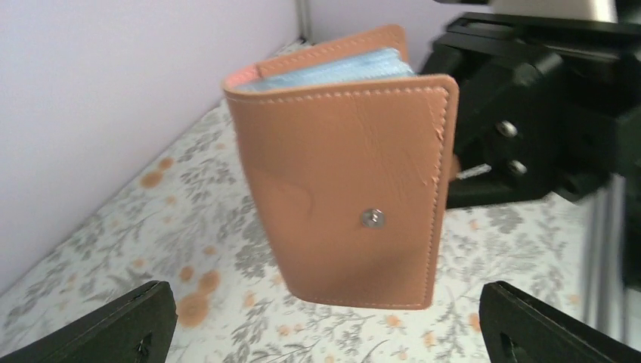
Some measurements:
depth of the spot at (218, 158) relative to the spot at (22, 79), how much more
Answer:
20.7 centimetres.
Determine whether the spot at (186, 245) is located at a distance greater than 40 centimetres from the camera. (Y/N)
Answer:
Y.
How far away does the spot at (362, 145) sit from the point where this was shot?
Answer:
10.6 centimetres.
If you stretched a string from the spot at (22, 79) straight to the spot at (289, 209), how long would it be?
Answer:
47.6 centimetres.
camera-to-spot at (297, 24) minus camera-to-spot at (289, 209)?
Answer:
73.3 centimetres.
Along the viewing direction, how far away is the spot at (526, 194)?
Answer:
14.3 centimetres.
